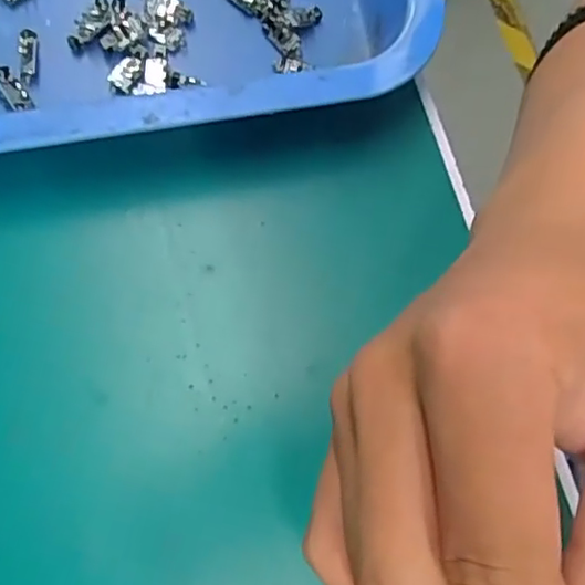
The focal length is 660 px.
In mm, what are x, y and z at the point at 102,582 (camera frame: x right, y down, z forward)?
(-88, 134, 286)

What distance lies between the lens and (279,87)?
29.7cm

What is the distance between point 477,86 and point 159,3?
1324 mm

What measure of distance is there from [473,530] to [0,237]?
275mm

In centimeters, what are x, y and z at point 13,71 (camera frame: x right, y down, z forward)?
(-13.4, -10.5, 32.3)

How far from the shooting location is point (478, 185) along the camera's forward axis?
1607 millimetres

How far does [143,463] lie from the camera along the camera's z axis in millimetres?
323

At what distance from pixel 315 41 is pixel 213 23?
0.05 meters

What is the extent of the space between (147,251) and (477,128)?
4.563 ft

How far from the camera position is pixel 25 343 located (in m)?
0.32

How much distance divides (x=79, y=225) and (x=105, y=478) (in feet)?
0.42

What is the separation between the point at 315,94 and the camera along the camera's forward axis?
0.973ft

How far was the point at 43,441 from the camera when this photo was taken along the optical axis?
0.31 meters

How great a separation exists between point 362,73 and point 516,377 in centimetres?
21.0

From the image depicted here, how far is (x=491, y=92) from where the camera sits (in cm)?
154.3

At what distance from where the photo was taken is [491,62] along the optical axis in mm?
1501

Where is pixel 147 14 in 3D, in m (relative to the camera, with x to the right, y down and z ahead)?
(-0.072, -0.134, 0.335)

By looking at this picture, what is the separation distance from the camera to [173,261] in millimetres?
341
